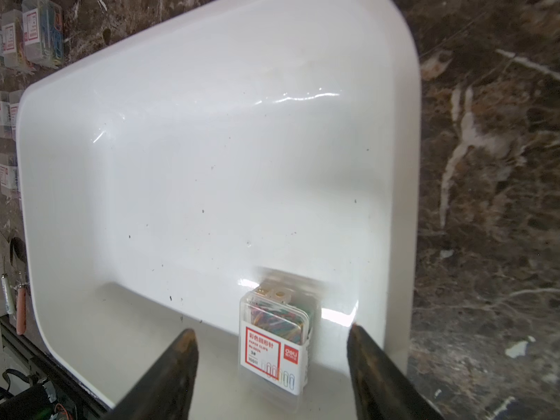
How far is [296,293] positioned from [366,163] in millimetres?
99

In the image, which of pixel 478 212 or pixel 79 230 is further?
pixel 79 230

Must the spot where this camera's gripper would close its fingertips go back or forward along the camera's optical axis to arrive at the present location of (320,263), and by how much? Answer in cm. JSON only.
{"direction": "forward", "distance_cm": 7.2}

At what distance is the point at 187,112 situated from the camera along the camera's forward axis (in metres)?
0.204

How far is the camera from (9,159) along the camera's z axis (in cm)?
37.8

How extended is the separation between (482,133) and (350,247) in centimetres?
9.1

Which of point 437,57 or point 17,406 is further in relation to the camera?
point 17,406

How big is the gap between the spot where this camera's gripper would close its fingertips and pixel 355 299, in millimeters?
85

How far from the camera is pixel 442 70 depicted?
13.1 cm

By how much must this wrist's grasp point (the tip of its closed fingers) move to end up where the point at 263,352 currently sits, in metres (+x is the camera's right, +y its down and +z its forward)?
(-0.009, 0.043, 0.069)

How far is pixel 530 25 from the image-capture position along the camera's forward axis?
11.5cm

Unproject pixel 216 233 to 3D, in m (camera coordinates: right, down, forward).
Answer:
(-0.056, 0.019, 0.203)

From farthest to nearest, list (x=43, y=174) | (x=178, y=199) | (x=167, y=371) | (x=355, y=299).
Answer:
(x=43, y=174), (x=178, y=199), (x=355, y=299), (x=167, y=371)

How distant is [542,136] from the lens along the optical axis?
0.384 ft

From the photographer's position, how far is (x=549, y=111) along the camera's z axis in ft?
0.378

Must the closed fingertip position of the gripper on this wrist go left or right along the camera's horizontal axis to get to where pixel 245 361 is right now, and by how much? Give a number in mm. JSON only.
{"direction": "left", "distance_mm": 23}

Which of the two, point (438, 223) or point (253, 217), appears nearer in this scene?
point (438, 223)

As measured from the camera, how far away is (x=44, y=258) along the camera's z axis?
9.76 inches

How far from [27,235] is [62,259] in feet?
0.137

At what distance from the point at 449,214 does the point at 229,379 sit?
19.6 centimetres

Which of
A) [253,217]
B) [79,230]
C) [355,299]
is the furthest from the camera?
[79,230]

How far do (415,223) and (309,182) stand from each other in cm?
6.8

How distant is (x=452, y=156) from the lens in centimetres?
13.3

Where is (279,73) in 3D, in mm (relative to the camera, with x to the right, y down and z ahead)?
(-1, -82, 151)

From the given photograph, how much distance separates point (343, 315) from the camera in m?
0.165

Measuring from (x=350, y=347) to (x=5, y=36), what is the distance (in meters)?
0.563

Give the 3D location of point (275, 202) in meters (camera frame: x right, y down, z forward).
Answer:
(-0.004, -0.005, 0.176)
